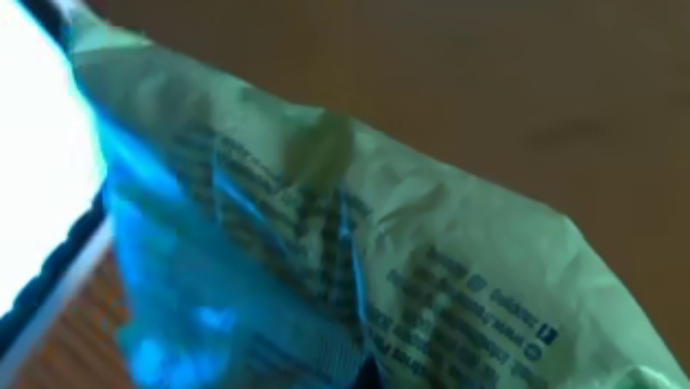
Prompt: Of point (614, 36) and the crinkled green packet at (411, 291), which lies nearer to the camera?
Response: the crinkled green packet at (411, 291)

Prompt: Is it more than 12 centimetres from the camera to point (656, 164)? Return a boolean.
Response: true

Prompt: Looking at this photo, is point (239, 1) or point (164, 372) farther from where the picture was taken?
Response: point (239, 1)

